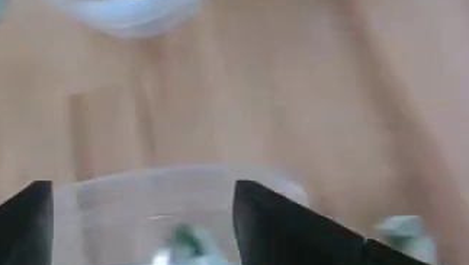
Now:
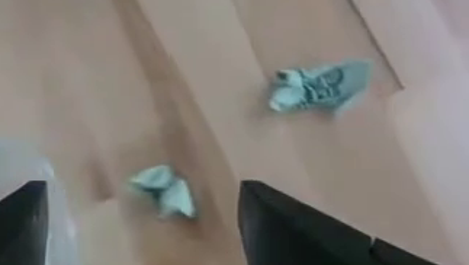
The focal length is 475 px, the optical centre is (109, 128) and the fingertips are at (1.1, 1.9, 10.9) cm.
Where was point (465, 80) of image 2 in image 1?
out of view
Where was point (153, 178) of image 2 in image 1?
[404, 227]
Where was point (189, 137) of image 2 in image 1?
[431, 193]
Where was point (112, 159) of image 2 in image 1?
[342, 201]
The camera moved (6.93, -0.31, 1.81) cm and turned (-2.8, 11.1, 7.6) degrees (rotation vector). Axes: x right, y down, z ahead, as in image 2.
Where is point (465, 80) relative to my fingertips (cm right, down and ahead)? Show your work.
In image 1: out of view, so can't triangulate
Depth by eye ≈ 21.6 cm
Right of the camera ≈ 16.4 cm
Down from the camera ≈ -2.2 cm
Offset = (right, down, depth) − fingertips = (16.4, -2.2, 21.6) − (1.1, 1.9, 10.9) = (15.3, -4.1, 10.7) cm
Would the fingertips close on that exact spot? no
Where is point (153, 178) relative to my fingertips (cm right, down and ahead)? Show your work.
In image 1: (404, 227)
Lens distortion: small
With the camera's turn undone = (404, 227) rotated by (2.8, -11.1, -7.6) degrees = (295, 165)
Disparity in x = 295 − 153 = 142 px
Pixels from centre = 295 − 109 = 186 px
Depth = (focal length × move right − pixels from centre × move ahead) ÷ disparity = (475 × 6.93 − 186 × 1.81) ÷ 142 = (3291.75 − 336.66) ÷ 142 = 2955.09 ÷ 142 = 20.8 cm
Right of the camera = (x − centre x) × depth ÷ focal length = (153 − 109) × 20.8 ÷ 475 = 1.9 cm
Down from the camera = (y − centre y) × depth ÷ focal length = (178 − 128) × 20.8 ÷ 475 = 2.2 cm
Offset = (right, down, depth) − fingertips = (1.9, 2.2, 20.8) − (1.1, 1.9, 10.9) = (0.8, 0.3, 9.9) cm
Would the fingertips close on that exact spot? no
